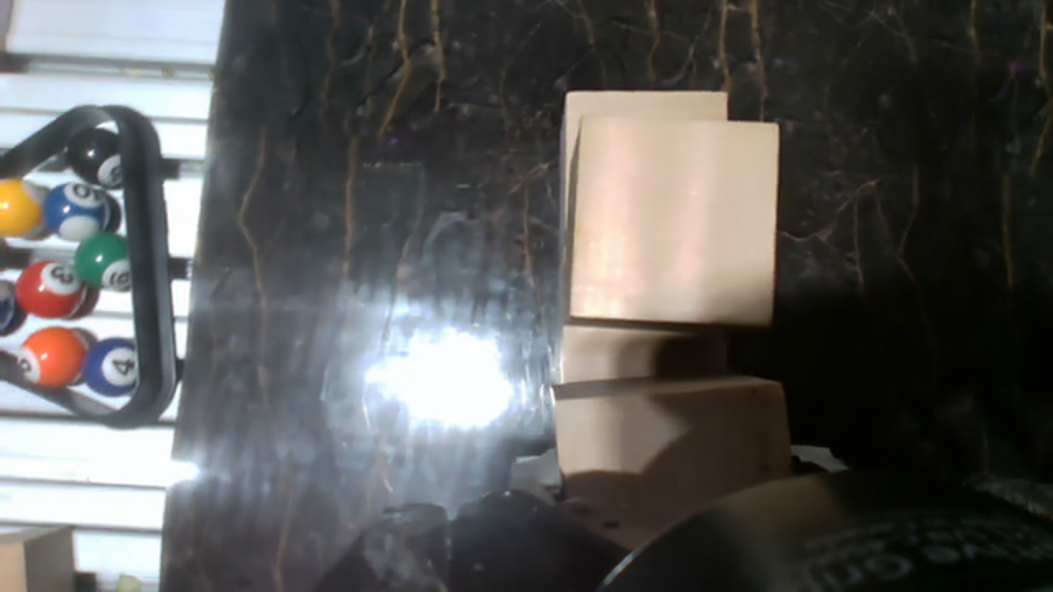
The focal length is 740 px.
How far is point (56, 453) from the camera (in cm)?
32.6
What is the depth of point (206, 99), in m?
0.341
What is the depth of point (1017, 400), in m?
0.326
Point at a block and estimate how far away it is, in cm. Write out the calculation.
Position in the image: (678, 178)
Edges: (572, 216), (773, 225)
Span in the image = √((773 - 572)² + (225 - 216)²) = 201 px
True span ≈ 5.8 cm
Depth = focal length × true span / span in the image = 740 × 5.8 / 201 = 21.4 cm
